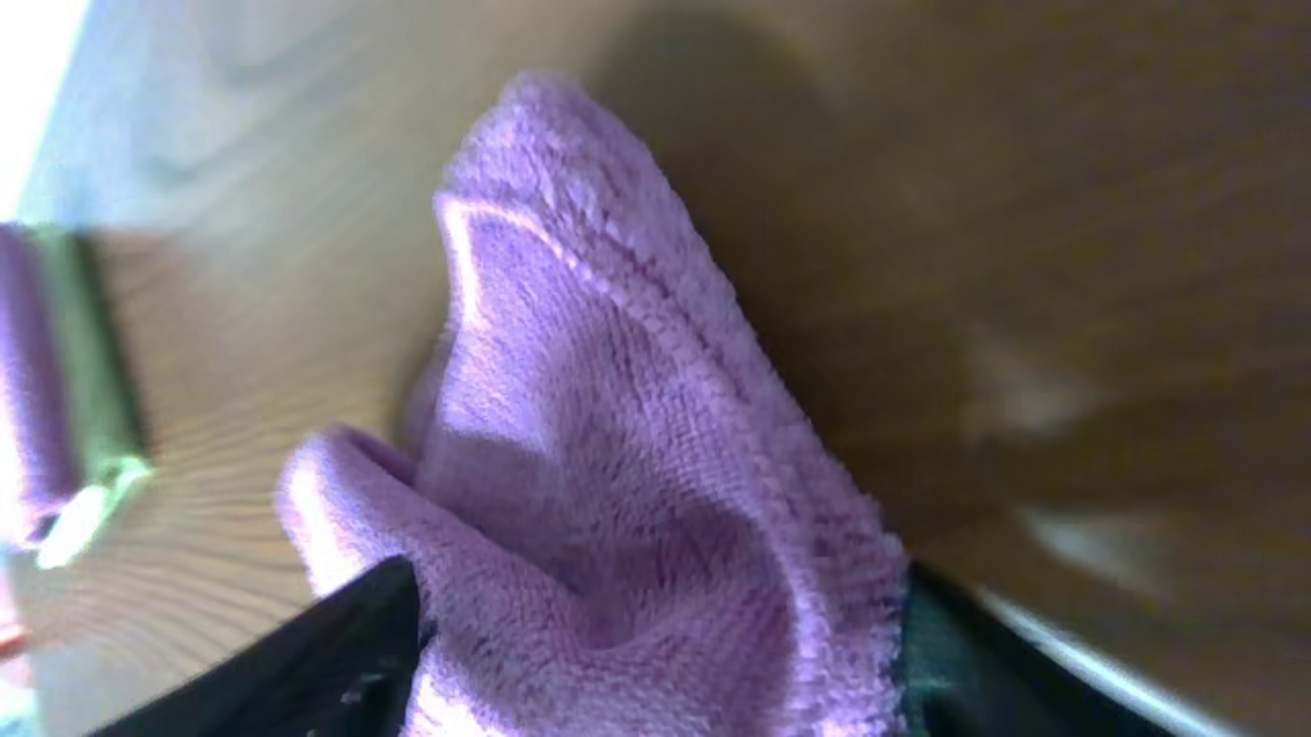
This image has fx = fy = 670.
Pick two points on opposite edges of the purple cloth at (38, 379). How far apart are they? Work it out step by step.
Actual size ≈ 13.6 cm
Opposite edges: (38, 281), (38, 541)
Apparent size = 541 - 281 = 260 px
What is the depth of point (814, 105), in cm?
10.4
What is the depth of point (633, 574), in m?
0.12
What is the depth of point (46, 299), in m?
0.34
